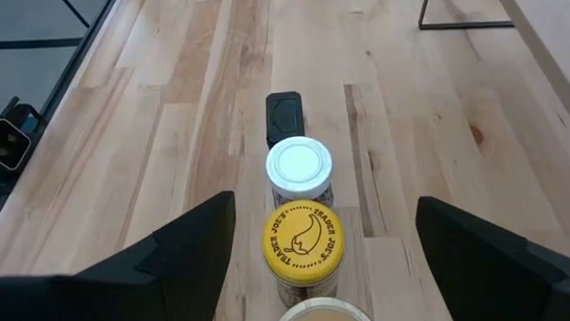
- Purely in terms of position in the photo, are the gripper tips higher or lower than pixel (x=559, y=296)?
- Higher.
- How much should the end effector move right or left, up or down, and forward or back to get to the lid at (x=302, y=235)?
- 7 mm to the left, then 58 mm down, then 69 mm forward.
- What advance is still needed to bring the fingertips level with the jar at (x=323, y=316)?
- About 33 mm.
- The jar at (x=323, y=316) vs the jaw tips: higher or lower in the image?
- Lower.
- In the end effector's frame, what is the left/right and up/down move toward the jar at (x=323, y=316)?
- 3 mm to the right, then 81 mm down.
